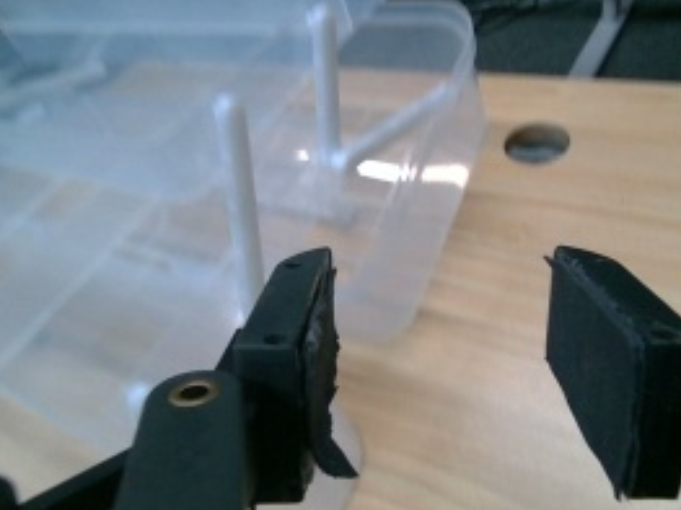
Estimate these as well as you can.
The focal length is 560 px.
**Question:** Which one is more in the foreground, the point at (542,265) or the point at (299,68)?
A: the point at (542,265)
B: the point at (299,68)
**Answer:** B: the point at (299,68)

**Question:** Depth estimate for the point at (438,179), please.
A: 1453 millimetres
B: 531 millimetres
C: 879 millimetres
D: 321 millimetres
**Answer:** D: 321 millimetres

**Question:** how far away is the point at (286,495) from the camera in this shot
A: 8 millimetres
B: 17 millimetres
C: 37 millimetres
D: 80 millimetres
**Answer:** D: 80 millimetres

